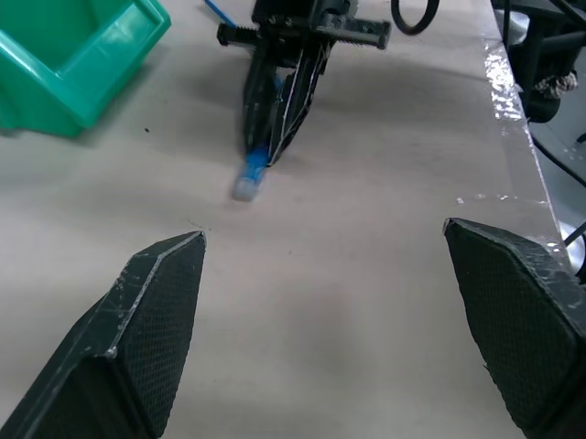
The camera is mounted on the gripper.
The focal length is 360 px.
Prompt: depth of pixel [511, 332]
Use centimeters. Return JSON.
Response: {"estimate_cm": 7.1}

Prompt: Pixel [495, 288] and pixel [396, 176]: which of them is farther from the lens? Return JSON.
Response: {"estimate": "pixel [396, 176]"}

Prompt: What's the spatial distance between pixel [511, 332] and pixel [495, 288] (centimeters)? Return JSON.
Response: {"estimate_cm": 0.9}

